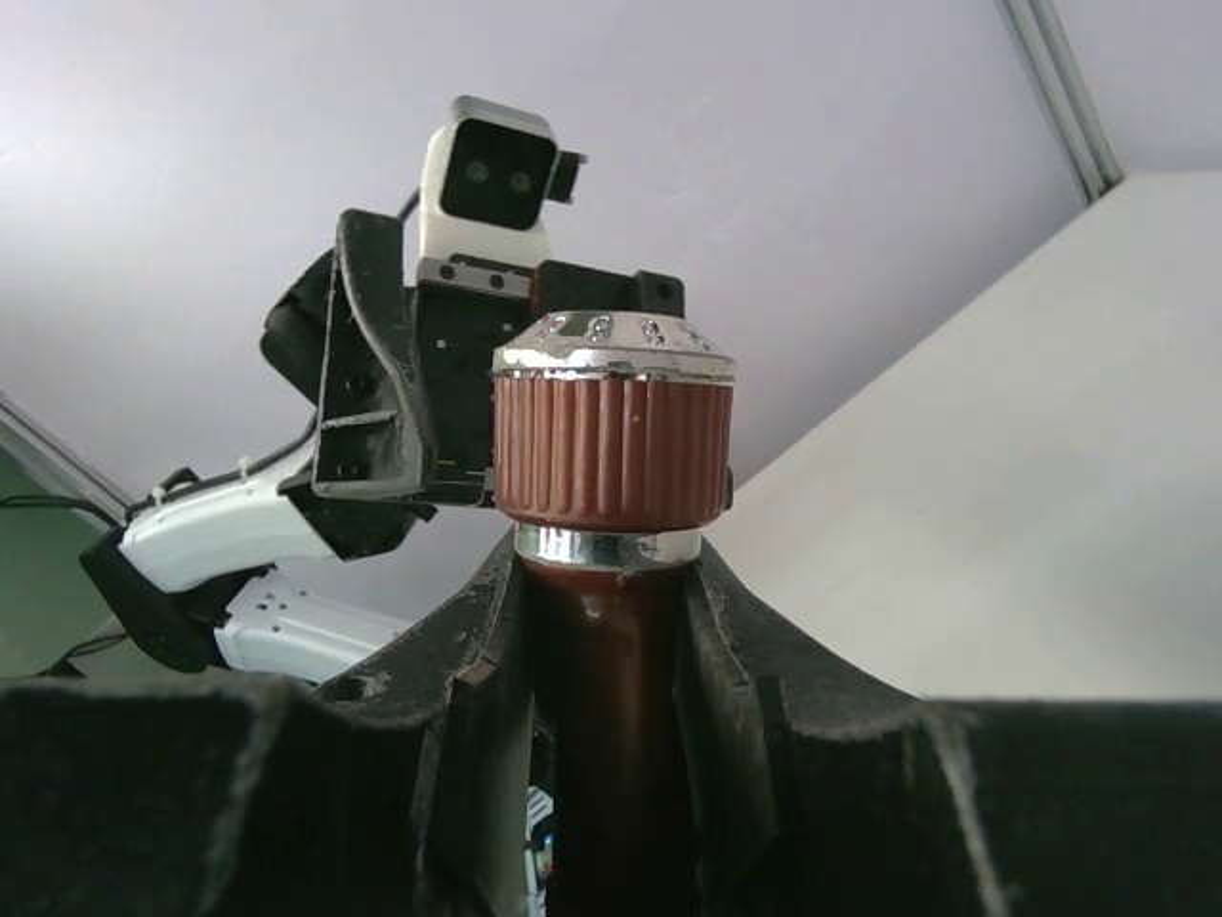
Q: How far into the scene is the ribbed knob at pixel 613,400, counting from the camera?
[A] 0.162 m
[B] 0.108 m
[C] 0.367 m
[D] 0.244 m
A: [B]
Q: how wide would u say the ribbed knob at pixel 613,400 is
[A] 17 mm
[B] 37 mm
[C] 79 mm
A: [B]
